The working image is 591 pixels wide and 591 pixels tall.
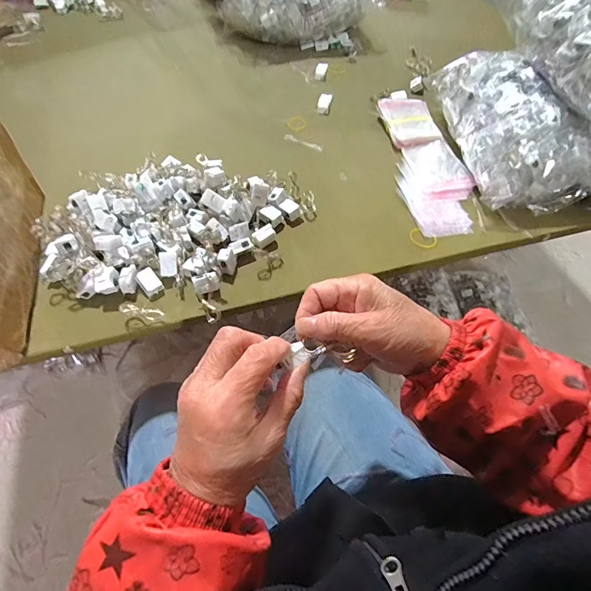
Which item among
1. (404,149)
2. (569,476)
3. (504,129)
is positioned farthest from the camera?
(404,149)

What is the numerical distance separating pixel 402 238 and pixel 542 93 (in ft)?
0.817

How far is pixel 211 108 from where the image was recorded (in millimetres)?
637

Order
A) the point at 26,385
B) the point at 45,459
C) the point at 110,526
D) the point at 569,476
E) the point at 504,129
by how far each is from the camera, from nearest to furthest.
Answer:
the point at 110,526 → the point at 569,476 → the point at 504,129 → the point at 45,459 → the point at 26,385

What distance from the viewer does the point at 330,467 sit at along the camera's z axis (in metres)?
0.426

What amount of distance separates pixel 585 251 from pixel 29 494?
5.409ft

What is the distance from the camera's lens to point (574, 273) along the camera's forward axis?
117.1cm

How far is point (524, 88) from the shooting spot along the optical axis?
486 mm

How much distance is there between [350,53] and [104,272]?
25.95 inches

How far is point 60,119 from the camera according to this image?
24.26 inches

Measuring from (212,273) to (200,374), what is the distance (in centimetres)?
19.4

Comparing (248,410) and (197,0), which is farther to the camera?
(197,0)

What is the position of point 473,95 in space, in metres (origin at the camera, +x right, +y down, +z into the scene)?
(0.246, -0.278, 0.529)

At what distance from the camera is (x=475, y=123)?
0.512 meters

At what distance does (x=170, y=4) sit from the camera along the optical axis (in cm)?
91.0

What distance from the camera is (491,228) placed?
1.593ft

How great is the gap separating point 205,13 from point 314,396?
2.969 ft

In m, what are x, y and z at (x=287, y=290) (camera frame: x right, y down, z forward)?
(-0.009, -0.006, 0.426)

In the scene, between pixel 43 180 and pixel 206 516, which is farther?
pixel 43 180

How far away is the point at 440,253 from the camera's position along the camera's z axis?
46.0 centimetres

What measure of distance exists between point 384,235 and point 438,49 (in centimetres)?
54.9

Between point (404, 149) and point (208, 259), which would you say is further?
point (404, 149)

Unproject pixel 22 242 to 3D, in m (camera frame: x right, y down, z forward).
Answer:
(-0.295, -0.057, 0.413)
